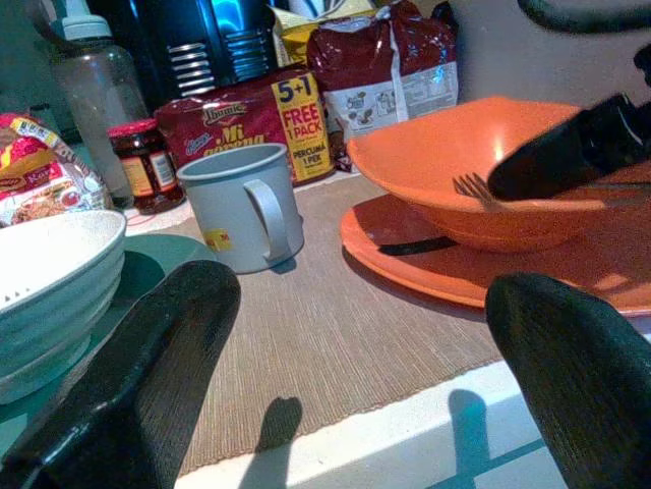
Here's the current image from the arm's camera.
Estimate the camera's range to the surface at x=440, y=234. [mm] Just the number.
284
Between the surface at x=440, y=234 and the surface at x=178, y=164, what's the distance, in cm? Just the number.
31.5
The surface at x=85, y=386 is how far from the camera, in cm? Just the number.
5.8
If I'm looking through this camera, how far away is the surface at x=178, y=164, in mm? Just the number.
464
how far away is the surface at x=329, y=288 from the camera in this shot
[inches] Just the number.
10.4
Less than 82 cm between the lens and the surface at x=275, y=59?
yes
